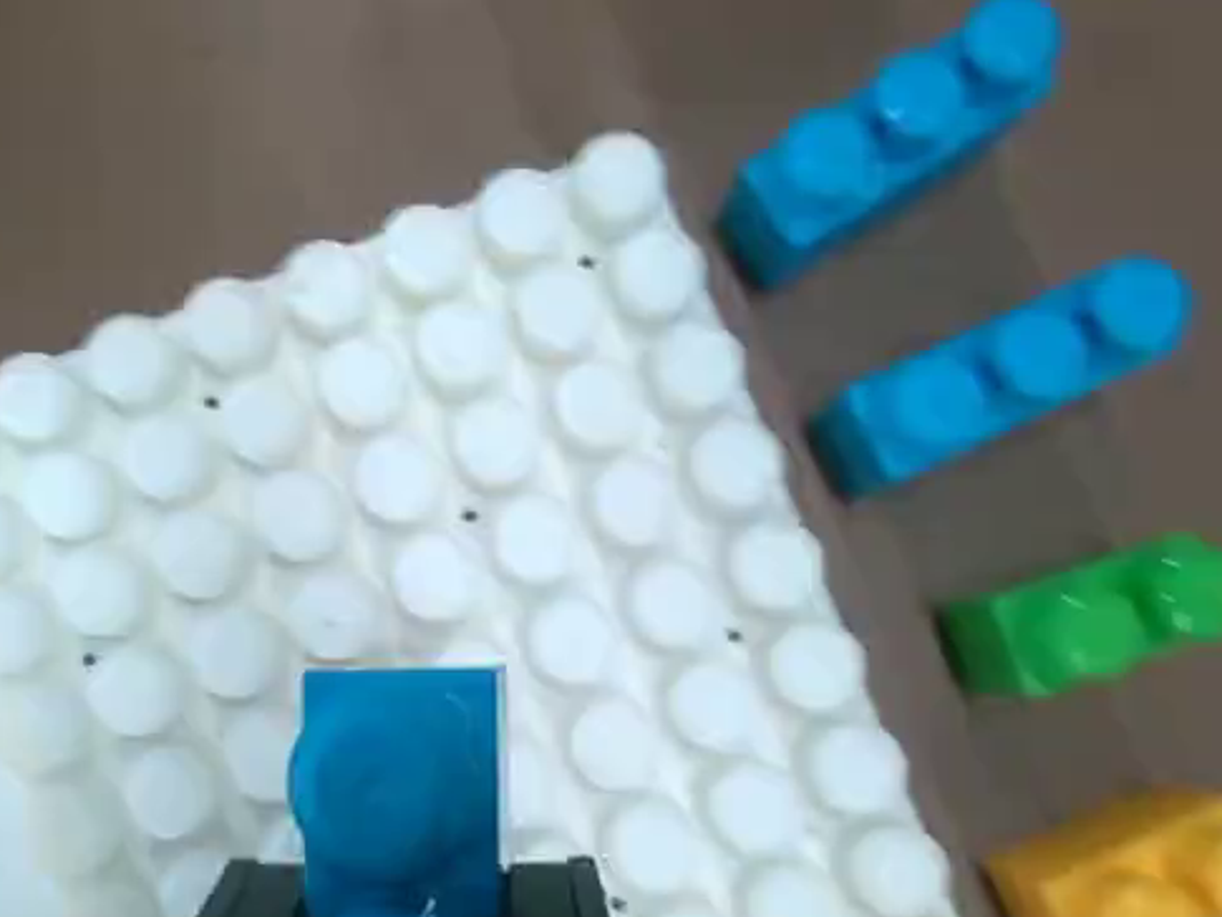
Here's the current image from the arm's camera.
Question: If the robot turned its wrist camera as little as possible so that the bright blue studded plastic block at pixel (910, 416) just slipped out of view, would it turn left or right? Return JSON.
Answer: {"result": "left"}

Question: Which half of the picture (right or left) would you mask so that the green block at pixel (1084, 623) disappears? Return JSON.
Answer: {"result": "right"}

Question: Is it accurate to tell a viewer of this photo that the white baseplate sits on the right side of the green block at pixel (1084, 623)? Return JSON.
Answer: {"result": "no"}

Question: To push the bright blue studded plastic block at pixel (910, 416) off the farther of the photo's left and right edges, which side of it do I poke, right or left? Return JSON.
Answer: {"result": "right"}

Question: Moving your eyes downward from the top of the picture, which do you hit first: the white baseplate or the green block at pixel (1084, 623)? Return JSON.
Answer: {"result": "the white baseplate"}

